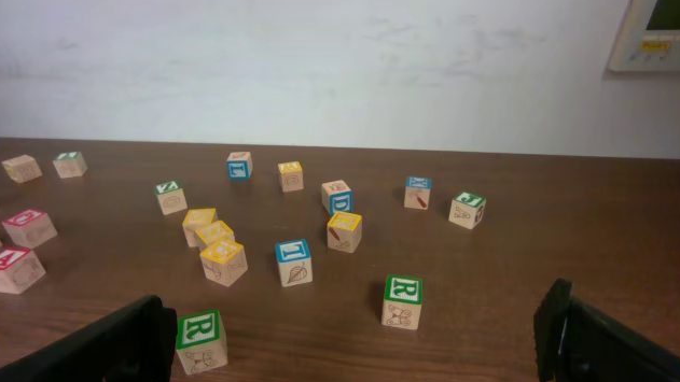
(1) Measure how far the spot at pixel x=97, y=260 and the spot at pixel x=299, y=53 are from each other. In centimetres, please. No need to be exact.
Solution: approx 40cm
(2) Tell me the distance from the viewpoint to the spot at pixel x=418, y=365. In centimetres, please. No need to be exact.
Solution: I'd say 26cm.
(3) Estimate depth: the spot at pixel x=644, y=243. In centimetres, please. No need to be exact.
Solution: Approximately 39cm.
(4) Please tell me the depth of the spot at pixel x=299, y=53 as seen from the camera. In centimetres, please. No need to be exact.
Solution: That's 56cm.
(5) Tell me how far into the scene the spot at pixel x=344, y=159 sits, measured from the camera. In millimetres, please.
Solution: Depth: 583mm.
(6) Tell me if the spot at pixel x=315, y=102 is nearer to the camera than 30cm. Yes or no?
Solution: no
